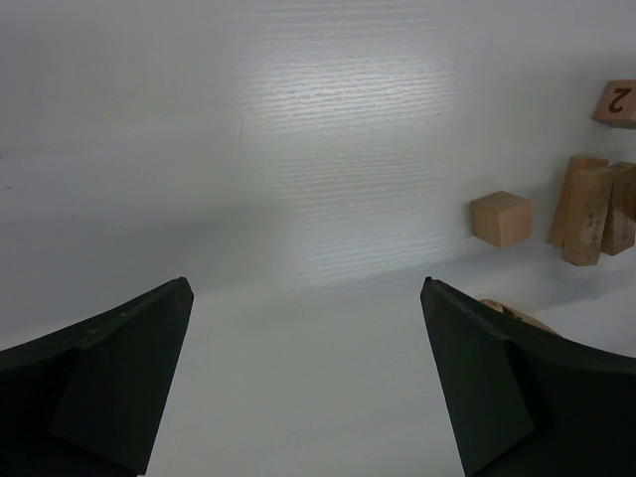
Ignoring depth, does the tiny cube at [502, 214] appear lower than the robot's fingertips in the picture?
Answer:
no
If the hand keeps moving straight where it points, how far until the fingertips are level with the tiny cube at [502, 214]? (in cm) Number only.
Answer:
10.6
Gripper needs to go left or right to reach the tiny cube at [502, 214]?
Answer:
right
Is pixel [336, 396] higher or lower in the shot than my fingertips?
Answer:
lower
